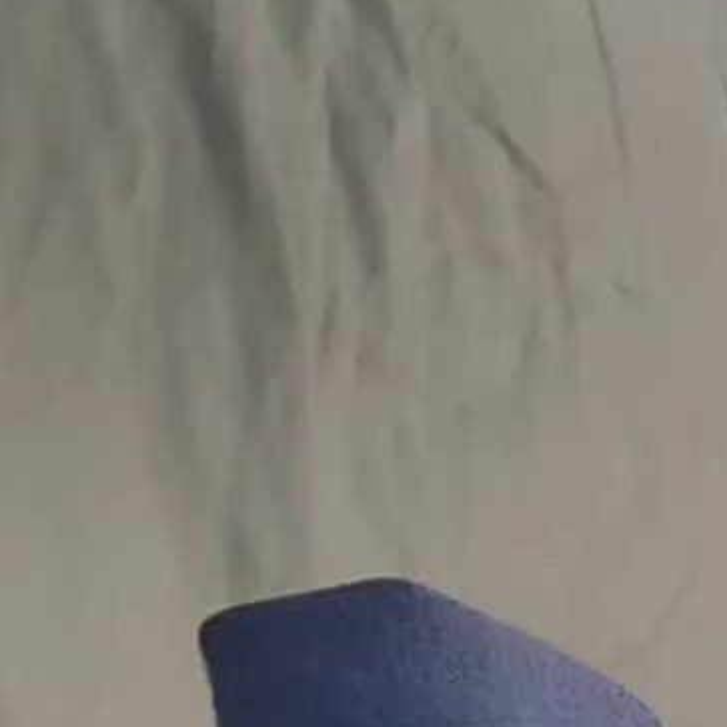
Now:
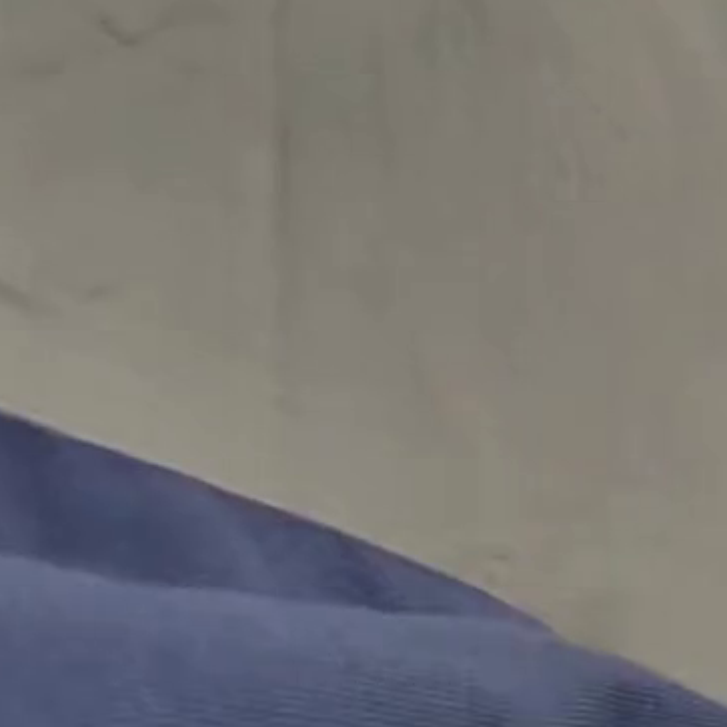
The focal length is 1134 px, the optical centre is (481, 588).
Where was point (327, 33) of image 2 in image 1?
[708, 604]
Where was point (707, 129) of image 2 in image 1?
out of view
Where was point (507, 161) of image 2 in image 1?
out of view
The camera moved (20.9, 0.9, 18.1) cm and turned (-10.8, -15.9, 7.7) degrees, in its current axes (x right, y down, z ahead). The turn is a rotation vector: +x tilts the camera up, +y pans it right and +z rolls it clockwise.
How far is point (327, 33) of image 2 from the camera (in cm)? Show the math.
In image 1: (708, 604)
Lens distortion: too large to triangulate
Depth ~ 17.7 cm
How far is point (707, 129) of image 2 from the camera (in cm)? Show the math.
In image 1: out of view, so can't triangulate
Depth ~ 25.3 cm
